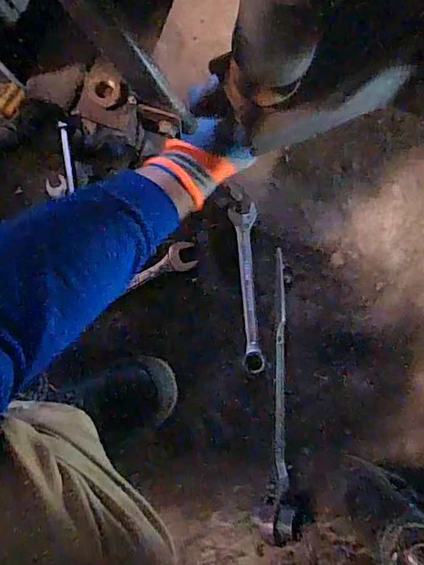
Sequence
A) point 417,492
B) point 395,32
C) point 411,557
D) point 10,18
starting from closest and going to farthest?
1. point 10,18
2. point 395,32
3. point 411,557
4. point 417,492

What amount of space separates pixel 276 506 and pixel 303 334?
22.0cm

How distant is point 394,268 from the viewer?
0.651 meters

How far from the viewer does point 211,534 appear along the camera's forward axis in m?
0.606

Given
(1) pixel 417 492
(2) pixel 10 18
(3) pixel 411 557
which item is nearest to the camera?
(2) pixel 10 18

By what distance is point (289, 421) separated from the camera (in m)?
0.622

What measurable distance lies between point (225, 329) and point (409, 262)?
28.3cm

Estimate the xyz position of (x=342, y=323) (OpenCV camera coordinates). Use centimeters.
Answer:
(18.4, 5.7, 64.1)

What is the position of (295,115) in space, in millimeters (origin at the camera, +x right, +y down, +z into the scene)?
(74, -148, 393)

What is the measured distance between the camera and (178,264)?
2.136 feet

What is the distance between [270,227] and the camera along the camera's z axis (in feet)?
2.150

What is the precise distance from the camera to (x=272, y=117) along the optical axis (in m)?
0.395

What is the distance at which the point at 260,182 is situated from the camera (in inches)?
25.69

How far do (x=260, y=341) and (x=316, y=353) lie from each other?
0.264ft

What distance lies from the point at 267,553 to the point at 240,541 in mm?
37

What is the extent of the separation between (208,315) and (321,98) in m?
0.346

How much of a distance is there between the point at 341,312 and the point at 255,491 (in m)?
0.263

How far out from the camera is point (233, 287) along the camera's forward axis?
646 mm

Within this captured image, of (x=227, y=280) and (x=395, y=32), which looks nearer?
(x=395, y=32)

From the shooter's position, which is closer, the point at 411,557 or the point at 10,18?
the point at 10,18

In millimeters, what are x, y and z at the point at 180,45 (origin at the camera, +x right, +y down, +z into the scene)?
(-47, -354, 662)

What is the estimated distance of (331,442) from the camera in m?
0.616

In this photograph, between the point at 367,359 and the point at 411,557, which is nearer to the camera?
the point at 411,557
